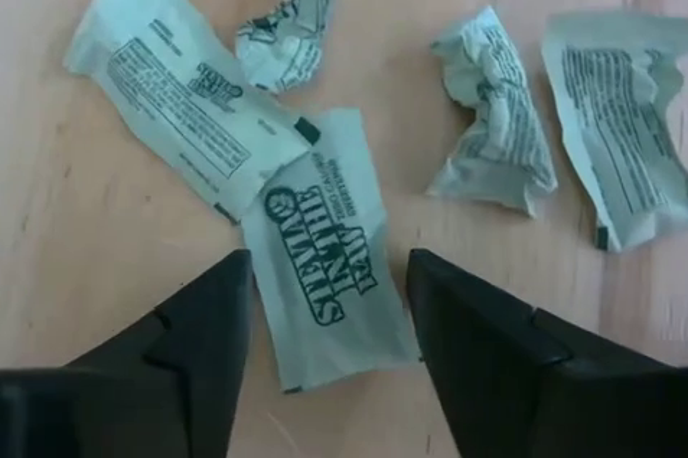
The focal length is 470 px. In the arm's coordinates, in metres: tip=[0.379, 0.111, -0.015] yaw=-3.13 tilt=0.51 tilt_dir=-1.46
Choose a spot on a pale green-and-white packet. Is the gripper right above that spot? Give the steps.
Pale green-and-white packet: at (313, 225)
Where the gripper would land: (343, 277)
Error right in the picture ~ -0.007 m
Error up in the picture ~ 0.012 m
Picture right, in the arm's axes = (cos(yaw), sin(yaw)) = (cos(-3.13), sin(-3.13)) = (-1.000, -0.012)
Picture up, in the arm's axes = (-sin(yaw), cos(yaw)) = (0.012, -1.000)
Move = error right * picture right + error up * picture up = -0.007 * (-1.000, -0.012) + 0.012 * (0.012, -1.000) = (0.007, -0.012) m
New position = tip + move = (0.379, 0.111) + (0.007, -0.012) = (0.386, 0.099) m
Length of the move = sqrt(0.007**2 + (-0.012)**2) = 0.014 m
Lined up (within 0.02 m)? 0.014 < 0.02, so yes
